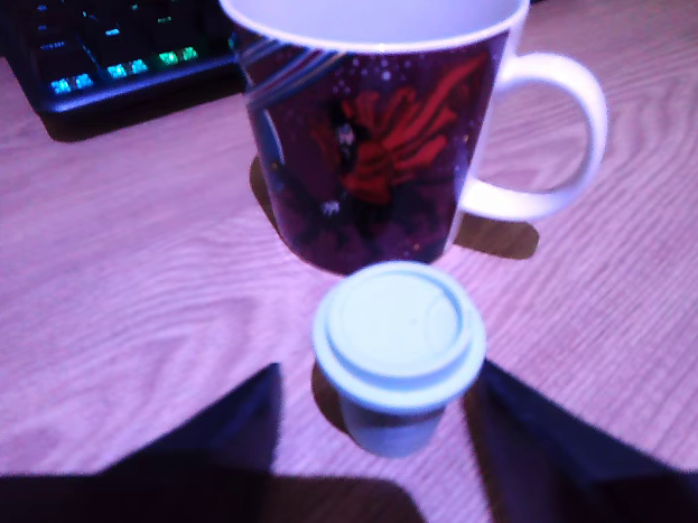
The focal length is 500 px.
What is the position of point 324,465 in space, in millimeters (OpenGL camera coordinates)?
(-6, -51, -126)

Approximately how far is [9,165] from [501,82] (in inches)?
7.98

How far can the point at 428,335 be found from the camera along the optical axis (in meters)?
0.102

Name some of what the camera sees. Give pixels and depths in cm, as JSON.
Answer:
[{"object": "pale grey-green coffee capsule", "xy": [398, 361], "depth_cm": 9.7}, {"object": "coffee cup", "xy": [375, 158], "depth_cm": 13.1}]

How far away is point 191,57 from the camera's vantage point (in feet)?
0.771

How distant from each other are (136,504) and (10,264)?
14.6cm

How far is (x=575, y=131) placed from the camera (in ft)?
0.769

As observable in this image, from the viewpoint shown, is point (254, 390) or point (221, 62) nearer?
point (254, 390)

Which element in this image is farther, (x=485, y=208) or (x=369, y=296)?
(x=485, y=208)

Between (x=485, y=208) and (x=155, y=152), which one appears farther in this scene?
(x=155, y=152)

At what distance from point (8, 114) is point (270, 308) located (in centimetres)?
18.5

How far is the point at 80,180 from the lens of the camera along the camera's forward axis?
0.210 metres

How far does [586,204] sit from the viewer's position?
0.647ft

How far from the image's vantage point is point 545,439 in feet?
0.281

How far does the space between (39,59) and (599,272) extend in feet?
0.764

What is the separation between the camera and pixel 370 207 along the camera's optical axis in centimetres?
14.5

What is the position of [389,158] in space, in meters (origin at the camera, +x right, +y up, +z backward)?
(0.011, 0.027, -0.131)

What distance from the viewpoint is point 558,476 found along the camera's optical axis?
8.1 cm
